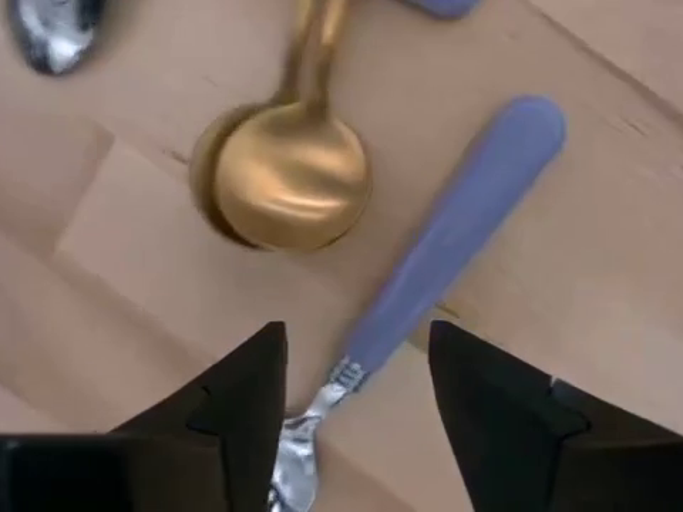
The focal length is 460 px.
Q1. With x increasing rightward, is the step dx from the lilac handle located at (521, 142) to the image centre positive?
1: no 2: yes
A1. 1

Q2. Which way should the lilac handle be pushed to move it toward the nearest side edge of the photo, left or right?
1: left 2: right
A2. 2

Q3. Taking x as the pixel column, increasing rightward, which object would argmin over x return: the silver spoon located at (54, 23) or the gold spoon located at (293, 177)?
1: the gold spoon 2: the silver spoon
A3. 2

